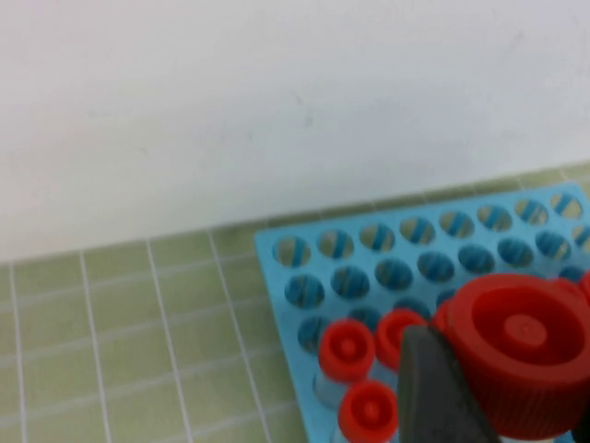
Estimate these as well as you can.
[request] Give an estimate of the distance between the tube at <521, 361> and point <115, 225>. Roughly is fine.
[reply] about 14 inches
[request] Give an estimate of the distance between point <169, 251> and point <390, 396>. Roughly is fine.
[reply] about 9 inches
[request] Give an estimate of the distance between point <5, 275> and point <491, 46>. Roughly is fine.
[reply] about 15 inches
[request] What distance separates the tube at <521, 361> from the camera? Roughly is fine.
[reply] about 4 inches
